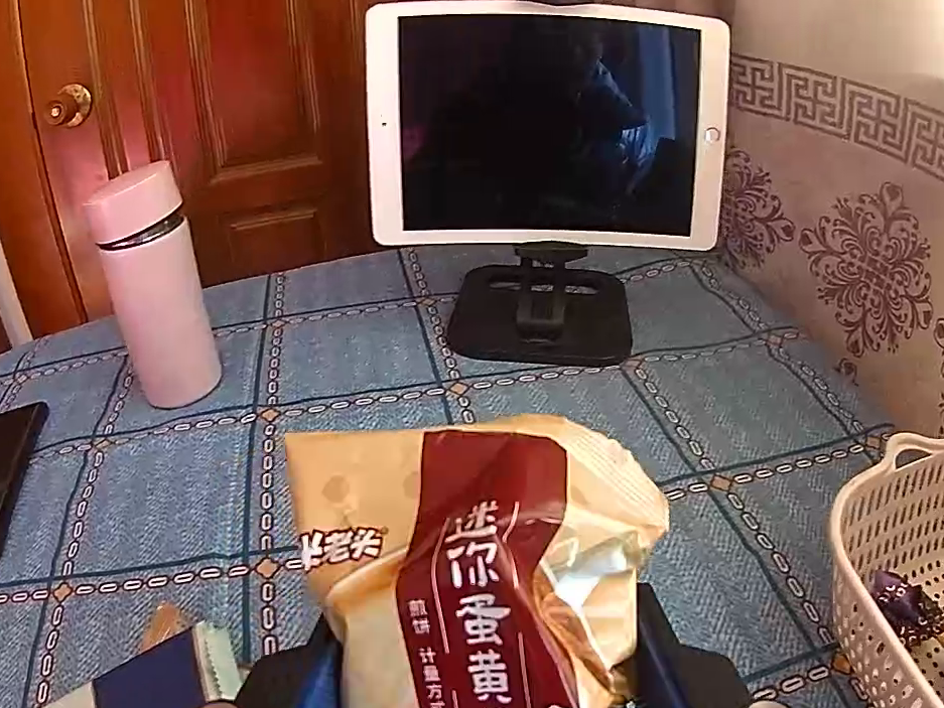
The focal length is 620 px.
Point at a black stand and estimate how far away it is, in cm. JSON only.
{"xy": [547, 313], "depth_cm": 44.4}
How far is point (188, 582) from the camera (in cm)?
28.7
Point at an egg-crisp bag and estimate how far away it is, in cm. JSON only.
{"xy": [469, 559], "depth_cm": 9.7}
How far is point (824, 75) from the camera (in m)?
0.358
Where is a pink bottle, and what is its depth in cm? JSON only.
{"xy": [133, 219], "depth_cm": 31.3}
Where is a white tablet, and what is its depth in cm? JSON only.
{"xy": [514, 123], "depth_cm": 36.2}
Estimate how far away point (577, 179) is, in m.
0.381
